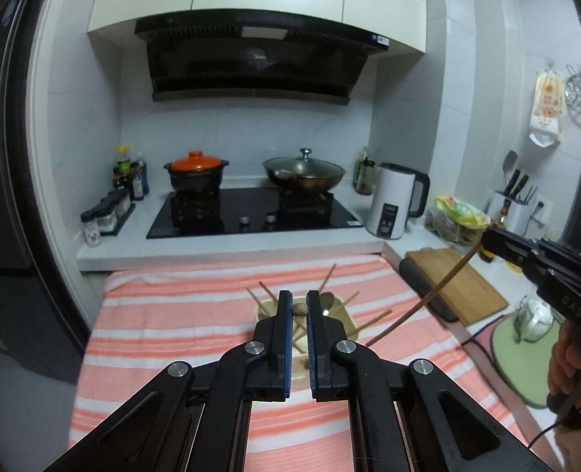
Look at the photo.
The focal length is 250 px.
Input: Let me check the distance from the white kettle at (396, 202) to the orange-lidded pot at (196, 171). Round it.
Output: approximately 67 centimeters
Input: Let me check the distance from the striped tablecloth at (170, 315) to the wok at (304, 173). Round it.
Output: approximately 63 centimeters
Input: Let me check the distance from the spot at (227, 196) to the spot at (252, 54). Round it.
Output: approximately 61 centimeters
Input: Let me check the distance from the spot at (285, 190) to the spot at (322, 414). Round it.
Output: approximately 78 centimeters
